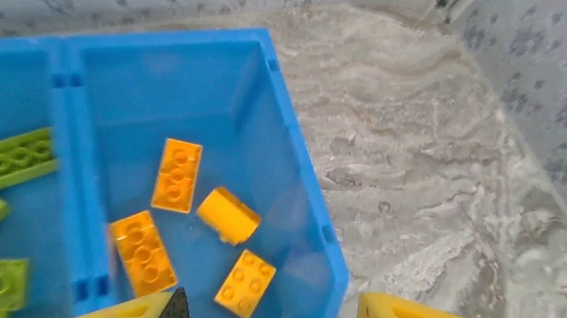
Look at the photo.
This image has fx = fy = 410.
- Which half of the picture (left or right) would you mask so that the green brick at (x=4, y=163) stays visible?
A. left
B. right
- B
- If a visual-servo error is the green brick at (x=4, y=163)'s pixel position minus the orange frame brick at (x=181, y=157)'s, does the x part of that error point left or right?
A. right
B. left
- B
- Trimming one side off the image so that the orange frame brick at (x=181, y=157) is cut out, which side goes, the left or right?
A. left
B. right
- A
